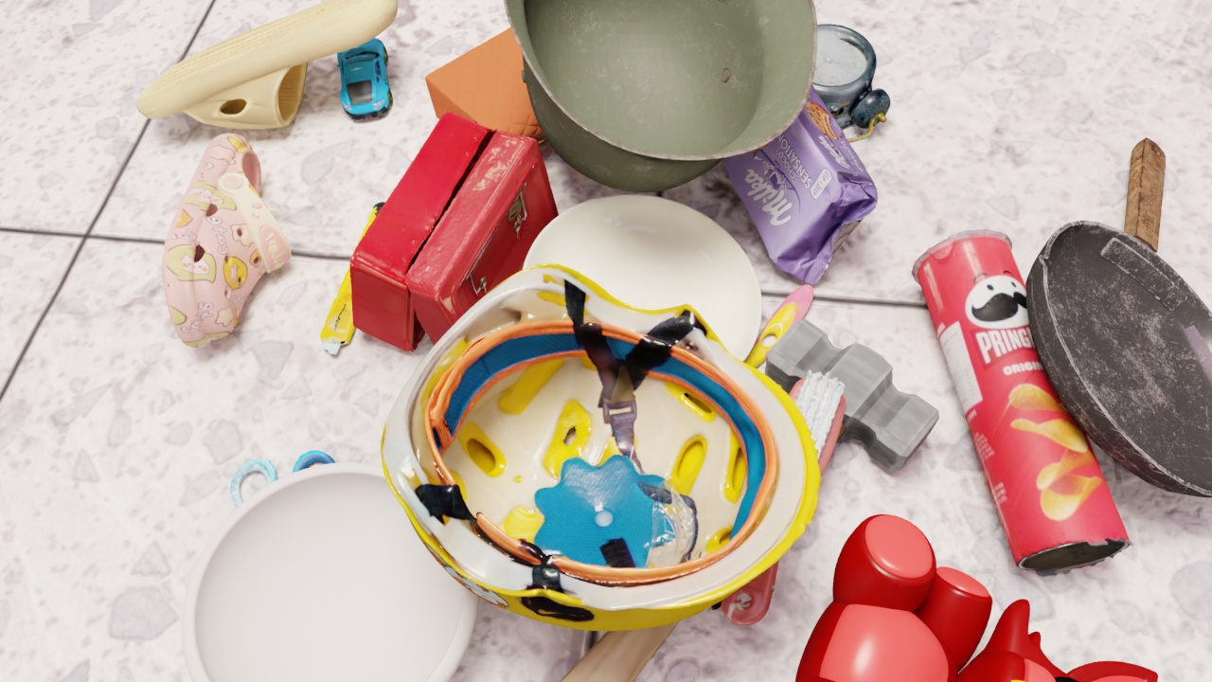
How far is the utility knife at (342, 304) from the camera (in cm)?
72.4
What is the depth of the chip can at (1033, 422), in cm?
59.8
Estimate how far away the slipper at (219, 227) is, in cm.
70.9
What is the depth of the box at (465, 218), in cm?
66.4
